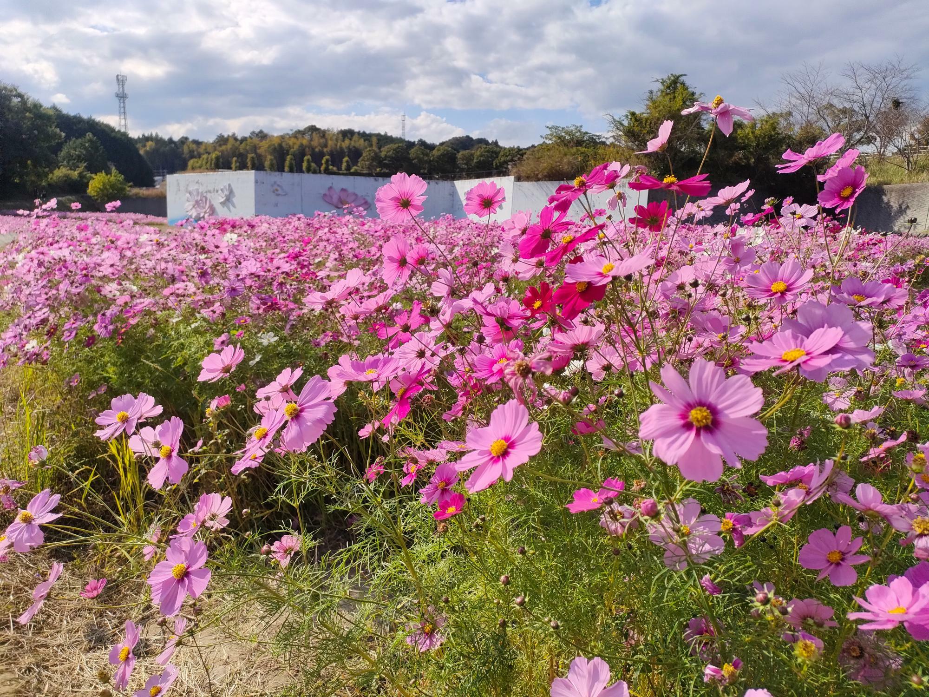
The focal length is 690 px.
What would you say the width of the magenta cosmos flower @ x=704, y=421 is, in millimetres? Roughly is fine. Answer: 78
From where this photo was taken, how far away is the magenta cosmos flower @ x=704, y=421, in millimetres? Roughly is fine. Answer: 437
